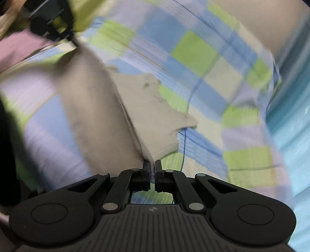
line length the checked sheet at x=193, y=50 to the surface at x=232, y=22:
0.236 metres
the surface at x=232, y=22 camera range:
0.476 metres
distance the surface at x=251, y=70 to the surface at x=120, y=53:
0.601 metres
